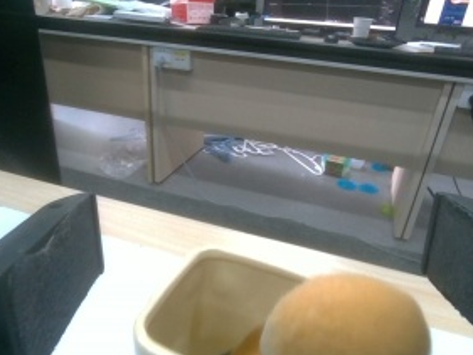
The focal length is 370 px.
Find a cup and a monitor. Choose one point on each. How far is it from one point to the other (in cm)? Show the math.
Cup: at (362, 22), depth ≈ 143.7 cm
Monitor: at (305, 4), depth ≈ 161.3 cm
Offset in the image plane ≈ 24.6 cm
Depth offset = 161.3 - 143.7 = 17.6 cm
Straight-line distance = sqrt(offset in the image plane^2 + depth offset^2) = sqrt(24.6^2 + 17.6^2) = 30.2 cm
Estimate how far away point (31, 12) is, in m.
1.12
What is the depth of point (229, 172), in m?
2.04
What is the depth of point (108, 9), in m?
1.69
